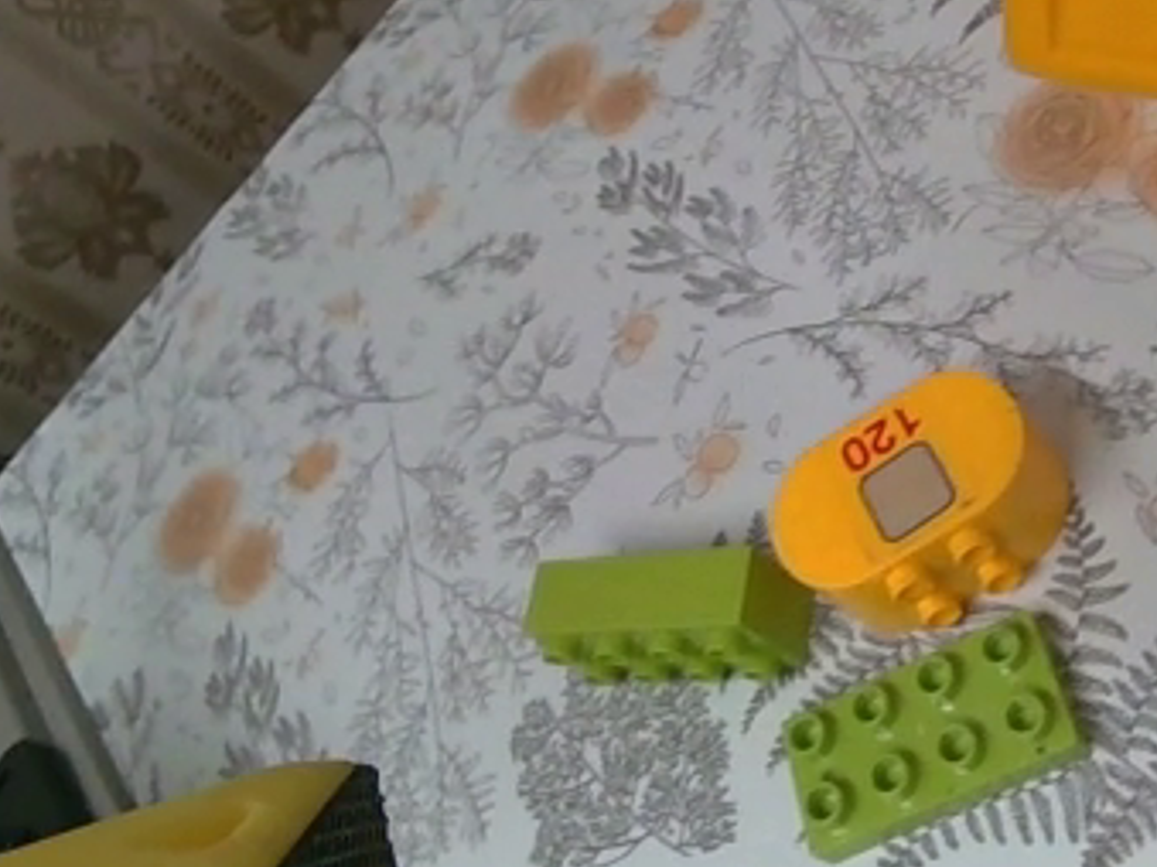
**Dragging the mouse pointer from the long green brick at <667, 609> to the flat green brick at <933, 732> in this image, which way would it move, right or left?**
right

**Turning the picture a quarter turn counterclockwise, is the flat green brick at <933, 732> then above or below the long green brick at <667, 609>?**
above

